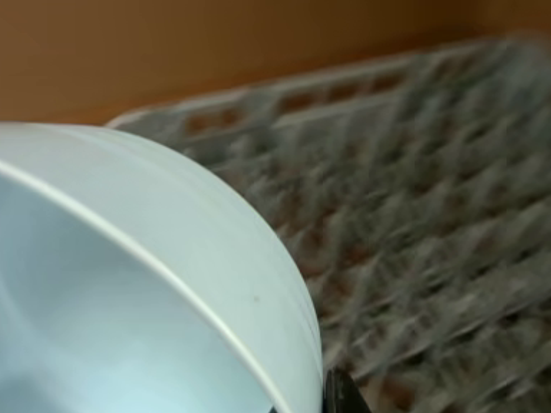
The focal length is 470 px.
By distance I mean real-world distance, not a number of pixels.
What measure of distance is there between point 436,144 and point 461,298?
184mm

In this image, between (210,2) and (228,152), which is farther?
(210,2)

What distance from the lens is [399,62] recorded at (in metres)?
0.498

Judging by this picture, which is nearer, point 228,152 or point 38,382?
point 38,382

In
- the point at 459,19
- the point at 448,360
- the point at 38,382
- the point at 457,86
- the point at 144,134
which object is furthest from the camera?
the point at 459,19

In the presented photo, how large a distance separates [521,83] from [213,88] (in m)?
0.384

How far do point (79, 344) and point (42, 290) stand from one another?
0.019m

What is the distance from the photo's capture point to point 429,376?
36.4 centimetres

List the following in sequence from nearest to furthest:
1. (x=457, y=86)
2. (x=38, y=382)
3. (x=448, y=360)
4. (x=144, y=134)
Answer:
(x=38, y=382), (x=448, y=360), (x=144, y=134), (x=457, y=86)

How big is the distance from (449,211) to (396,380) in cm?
18.5

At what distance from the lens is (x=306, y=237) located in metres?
0.442

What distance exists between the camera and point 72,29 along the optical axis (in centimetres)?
51.3

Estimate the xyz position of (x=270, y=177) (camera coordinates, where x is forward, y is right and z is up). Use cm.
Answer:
(47.2, -0.4, 2.9)

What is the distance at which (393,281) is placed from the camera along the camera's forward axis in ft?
1.360

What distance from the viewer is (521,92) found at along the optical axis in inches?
20.68

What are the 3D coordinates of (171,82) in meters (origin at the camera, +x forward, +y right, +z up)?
(0.600, -0.128, 0.155)

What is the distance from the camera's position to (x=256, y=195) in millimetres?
459

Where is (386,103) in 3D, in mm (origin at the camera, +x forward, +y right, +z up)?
(497, 121, 111)

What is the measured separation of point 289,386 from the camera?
0.227ft

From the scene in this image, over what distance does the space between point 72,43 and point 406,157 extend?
380 mm

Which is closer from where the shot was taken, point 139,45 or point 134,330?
point 134,330

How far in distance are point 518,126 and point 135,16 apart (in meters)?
0.447

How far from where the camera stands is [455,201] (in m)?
0.467
